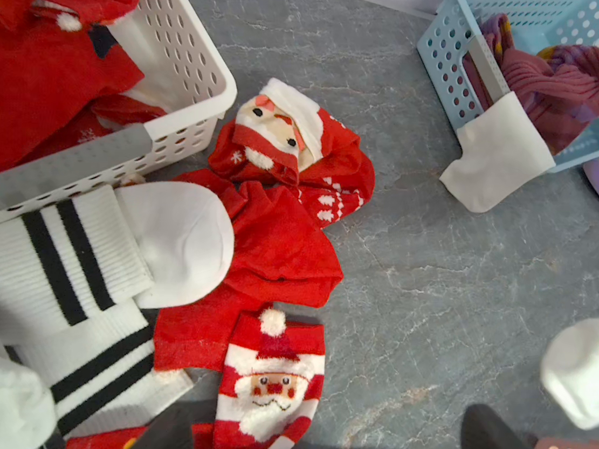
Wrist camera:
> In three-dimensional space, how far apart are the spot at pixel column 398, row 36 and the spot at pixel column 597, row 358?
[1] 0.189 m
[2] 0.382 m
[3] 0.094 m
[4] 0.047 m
2
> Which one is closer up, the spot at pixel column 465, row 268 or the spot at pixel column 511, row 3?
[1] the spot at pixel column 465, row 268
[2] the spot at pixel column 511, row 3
1
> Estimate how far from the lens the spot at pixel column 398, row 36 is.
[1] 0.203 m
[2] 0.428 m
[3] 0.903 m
2
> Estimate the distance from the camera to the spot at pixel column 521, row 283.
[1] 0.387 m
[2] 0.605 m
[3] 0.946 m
1
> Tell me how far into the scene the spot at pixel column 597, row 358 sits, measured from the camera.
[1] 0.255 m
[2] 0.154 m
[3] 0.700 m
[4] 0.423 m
2
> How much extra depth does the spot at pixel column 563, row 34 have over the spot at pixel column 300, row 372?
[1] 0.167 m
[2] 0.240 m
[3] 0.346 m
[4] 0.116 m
2
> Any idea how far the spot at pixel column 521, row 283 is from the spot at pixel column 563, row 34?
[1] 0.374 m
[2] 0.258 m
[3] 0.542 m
1
